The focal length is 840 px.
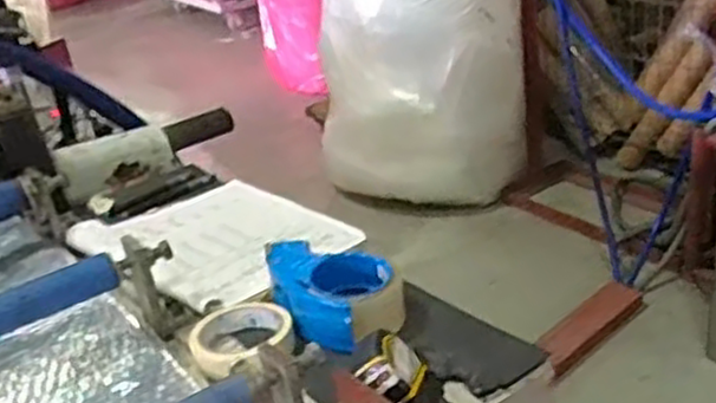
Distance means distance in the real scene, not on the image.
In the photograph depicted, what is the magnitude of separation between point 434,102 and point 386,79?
0.161m

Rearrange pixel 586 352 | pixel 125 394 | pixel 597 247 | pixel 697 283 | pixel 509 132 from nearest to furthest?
pixel 125 394 → pixel 586 352 → pixel 697 283 → pixel 597 247 → pixel 509 132

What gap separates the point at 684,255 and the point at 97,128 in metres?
1.404

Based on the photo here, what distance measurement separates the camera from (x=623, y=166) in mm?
2746

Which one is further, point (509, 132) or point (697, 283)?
point (509, 132)

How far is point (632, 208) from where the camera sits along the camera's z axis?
265.4 cm

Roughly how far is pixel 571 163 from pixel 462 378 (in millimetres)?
2084

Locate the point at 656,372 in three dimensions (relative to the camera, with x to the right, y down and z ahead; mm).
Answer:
(646, 368, 1720)

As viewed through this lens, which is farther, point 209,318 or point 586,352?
point 586,352

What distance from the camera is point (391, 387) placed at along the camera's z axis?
2.186 feet

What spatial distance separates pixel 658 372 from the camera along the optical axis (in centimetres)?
172.0

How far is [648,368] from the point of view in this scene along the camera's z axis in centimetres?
172.3

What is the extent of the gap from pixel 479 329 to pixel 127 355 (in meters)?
0.334

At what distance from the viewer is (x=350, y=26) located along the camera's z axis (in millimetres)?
2542

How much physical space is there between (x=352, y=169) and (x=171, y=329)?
6.149 ft

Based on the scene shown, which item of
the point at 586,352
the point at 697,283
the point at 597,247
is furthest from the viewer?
the point at 597,247

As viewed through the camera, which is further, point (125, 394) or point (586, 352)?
point (586, 352)

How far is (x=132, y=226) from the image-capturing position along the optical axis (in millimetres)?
1079

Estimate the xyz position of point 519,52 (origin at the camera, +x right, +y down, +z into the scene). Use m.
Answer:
(0.497, -0.447, 2.557)

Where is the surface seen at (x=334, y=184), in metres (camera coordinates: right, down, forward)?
(-0.066, -0.051, 2.892)

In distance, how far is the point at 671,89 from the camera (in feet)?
8.260

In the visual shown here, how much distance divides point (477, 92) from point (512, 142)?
224 mm

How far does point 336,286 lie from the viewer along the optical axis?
82.2cm
